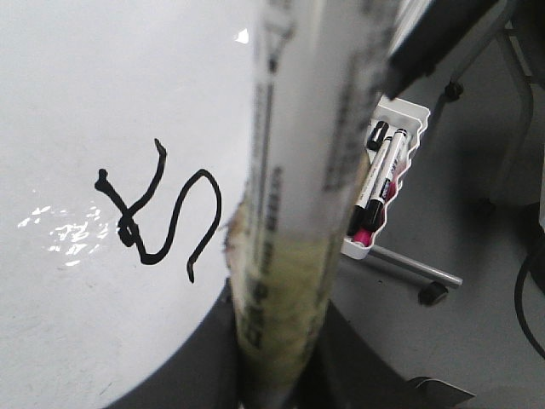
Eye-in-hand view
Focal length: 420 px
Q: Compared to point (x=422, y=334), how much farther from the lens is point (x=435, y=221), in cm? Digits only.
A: 17.8
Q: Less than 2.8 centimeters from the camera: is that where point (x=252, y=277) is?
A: No.
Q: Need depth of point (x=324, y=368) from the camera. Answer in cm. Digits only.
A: 7.2
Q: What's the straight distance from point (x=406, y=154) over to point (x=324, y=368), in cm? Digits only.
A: 45.6
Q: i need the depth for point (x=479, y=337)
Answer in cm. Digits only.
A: 106.2
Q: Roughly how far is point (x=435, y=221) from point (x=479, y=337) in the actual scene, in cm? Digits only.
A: 33.0
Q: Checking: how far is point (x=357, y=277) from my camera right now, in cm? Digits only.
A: 115.0
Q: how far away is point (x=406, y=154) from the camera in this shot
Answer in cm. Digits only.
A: 49.7
